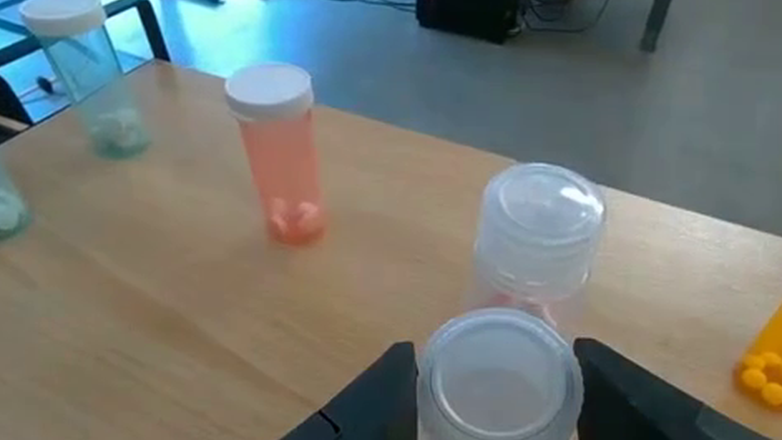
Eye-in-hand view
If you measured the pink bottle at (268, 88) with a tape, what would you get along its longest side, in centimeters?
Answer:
6.5 cm
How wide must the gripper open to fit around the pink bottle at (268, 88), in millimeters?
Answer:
22 mm
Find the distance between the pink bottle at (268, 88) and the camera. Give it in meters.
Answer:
0.166 m
